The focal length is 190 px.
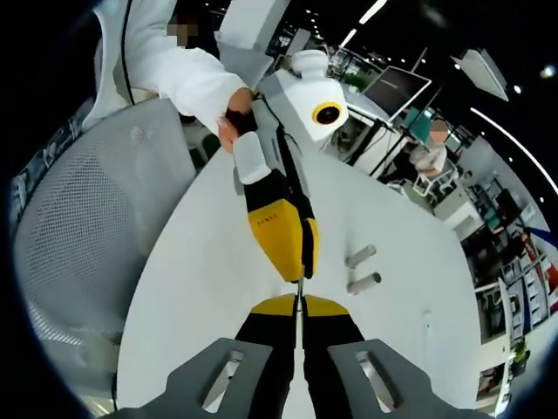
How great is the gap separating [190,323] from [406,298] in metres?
0.418

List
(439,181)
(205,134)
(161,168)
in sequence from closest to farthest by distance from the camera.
(161,168) < (205,134) < (439,181)

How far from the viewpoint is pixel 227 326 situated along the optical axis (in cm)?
19.3

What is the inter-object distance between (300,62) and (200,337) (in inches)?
12.07

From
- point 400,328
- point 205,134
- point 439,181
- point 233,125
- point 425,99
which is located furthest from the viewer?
point 439,181

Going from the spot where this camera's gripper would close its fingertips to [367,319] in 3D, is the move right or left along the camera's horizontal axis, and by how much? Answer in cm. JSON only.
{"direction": "right", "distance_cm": 13.2}

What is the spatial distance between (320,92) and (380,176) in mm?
2199

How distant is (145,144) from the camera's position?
0.194m

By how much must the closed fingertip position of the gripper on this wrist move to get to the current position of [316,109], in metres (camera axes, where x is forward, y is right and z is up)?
(0.012, 0.019, 0.150)

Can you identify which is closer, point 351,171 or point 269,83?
point 269,83

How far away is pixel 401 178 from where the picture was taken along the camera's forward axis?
1.880 m

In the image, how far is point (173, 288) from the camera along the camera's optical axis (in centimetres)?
19.3

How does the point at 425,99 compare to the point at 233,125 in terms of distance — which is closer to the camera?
the point at 233,125

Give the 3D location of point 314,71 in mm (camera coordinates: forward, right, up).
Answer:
(126, 21, 125)

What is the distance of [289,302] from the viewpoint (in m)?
0.099

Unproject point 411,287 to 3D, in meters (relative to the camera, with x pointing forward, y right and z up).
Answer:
(0.353, 0.296, -0.178)

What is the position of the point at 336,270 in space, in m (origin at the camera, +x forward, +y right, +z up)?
(0.308, 0.081, -0.098)

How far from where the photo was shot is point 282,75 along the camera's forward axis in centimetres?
12.4

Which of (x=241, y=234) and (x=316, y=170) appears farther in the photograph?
(x=316, y=170)

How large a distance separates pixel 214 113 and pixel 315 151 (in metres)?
0.405

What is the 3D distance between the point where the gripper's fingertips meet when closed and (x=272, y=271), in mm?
145

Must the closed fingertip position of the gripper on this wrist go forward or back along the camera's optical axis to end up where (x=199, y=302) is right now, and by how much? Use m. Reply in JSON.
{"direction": "forward", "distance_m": 0.072}

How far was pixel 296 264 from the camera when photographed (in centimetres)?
11.1

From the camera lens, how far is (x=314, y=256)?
135mm

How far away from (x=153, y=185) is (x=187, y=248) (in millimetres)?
116

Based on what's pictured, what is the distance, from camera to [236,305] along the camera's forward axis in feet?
0.706

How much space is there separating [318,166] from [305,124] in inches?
13.46
